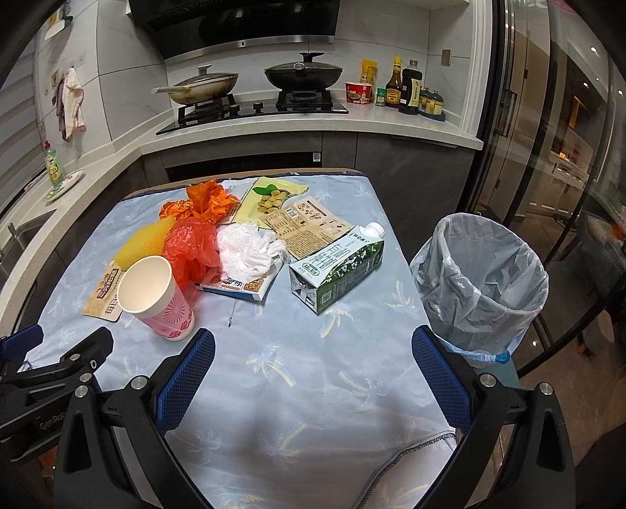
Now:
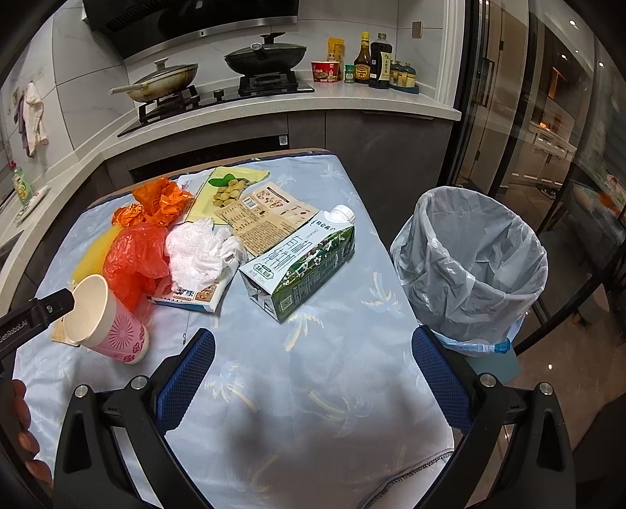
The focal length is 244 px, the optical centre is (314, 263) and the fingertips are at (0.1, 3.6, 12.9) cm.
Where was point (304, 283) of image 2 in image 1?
[342, 282]
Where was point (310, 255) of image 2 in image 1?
[349, 260]
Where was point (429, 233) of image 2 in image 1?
[445, 252]
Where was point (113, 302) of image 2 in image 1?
[174, 281]
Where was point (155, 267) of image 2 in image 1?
[210, 257]
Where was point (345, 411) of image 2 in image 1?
[367, 389]
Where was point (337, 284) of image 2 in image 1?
[366, 287]
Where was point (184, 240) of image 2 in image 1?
[233, 238]
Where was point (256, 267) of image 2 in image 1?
[304, 265]
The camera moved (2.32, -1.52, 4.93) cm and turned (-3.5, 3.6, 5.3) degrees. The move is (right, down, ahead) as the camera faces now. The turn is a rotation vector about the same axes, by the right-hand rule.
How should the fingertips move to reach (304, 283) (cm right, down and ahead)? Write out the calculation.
In image 1: (342, 282)
Lens distortion: small
With the camera's turn undone = (342, 282) rotated by (3.5, -3.6, -5.3) degrees = (327, 265)
Shift in x = 327 - 304 = 23 px
Pixels from centre = 327 - 314 = 13 px
Depth = (focal length * move right - pixels from centre * move ahead) / shift = (244 * 2.32 - 13 * 4.93) / 23 = (566.08 - 64.09) / 23 = 501.99 / 23 = 21.8 cm
Right of the camera = (x - centre x) * depth / focal length = (304 - 314) * 21.8 / 244 = -0.9 cm
Down from the camera = (y - centre y) * depth / focal length = (283 - 263) * 21.8 / 244 = 1.8 cm
Offset = (right, down, depth) - fingertips = (-0.9, 1.8, 21.8) - (0.1, 3.6, 12.9) = (-1.0, -1.8, 8.9) cm
Would the fingertips close on that exact spot? no
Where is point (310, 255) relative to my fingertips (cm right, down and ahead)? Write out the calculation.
In image 1: (349, 260)
Lens distortion: small
With the camera's turn undone = (349, 260) rotated by (3.5, -3.6, -5.3) degrees = (332, 243)
Shift in x = 332 - 310 = 22 px
Pixels from centre = 332 - 314 = 18 px
Depth = (focal length * move right - pixels from centre * move ahead) / shift = (244 * 2.32 - 18 * 4.93) / 22 = (566.08 - 88.74) / 22 = 477.34 / 22 = 21.7 cm
Right of the camera = (x - centre x) * depth / focal length = (310 - 314) * 21.7 / 244 = -0.4 cm
Down from the camera = (y - centre y) * depth / focal length = (255 - 263) * 21.7 / 244 = -0.7 cm
Offset = (right, down, depth) - fingertips = (-0.4, -0.7, 21.7) - (0.1, 3.6, 12.9) = (-0.5, -4.3, 8.8) cm
Would the fingertips close on that exact spot? no
